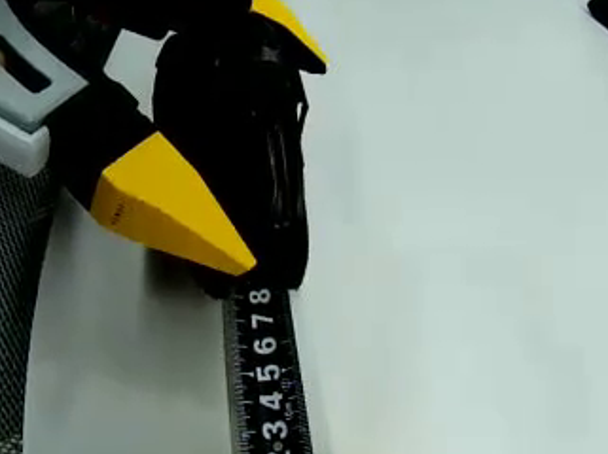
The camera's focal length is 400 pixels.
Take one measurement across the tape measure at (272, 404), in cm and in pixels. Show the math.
Physical size: about 2.2 cm
Opposite edges: (232, 411), (303, 400)
Size in the image = sqrt((303 - 232)^2 + (411 - 400)^2) = 72 px
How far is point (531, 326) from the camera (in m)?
0.144
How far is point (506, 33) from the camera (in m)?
0.254
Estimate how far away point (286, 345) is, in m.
0.126
